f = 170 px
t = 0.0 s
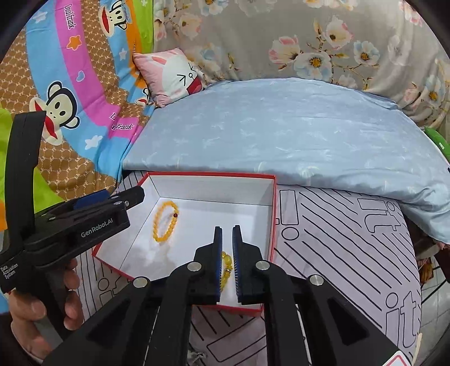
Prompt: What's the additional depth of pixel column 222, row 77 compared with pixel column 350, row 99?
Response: Roughly 305 millimeters.

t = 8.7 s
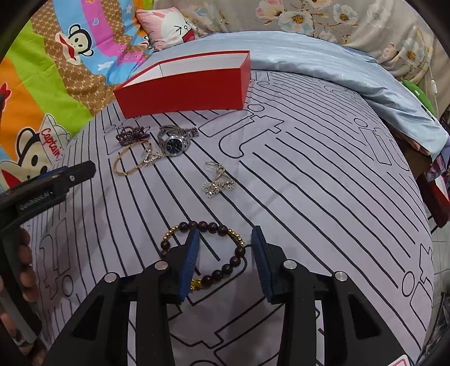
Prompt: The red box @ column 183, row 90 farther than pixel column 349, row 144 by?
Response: It's 46 millimeters farther away.

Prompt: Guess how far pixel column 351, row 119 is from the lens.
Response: The depth is 209 millimeters.

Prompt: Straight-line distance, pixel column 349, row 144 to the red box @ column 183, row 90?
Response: They're about 239 millimeters apart.

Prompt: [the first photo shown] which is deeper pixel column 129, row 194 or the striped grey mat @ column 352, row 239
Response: The striped grey mat @ column 352, row 239, by depth.

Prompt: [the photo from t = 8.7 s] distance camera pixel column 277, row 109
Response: Close to 230 millimeters.

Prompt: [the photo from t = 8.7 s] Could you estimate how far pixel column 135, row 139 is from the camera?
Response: About 221 millimeters from the camera.

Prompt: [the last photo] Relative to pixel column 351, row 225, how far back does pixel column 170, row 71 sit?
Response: Close to 225 millimeters.

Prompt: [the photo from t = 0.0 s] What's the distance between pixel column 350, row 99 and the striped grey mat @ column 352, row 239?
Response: 763 millimeters or so.

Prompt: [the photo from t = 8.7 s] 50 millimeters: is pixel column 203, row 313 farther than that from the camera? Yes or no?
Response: yes

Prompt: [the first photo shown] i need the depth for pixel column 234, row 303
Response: It's about 177 millimeters away.

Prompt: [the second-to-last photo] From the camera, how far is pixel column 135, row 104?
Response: Looks like 599 millimeters.

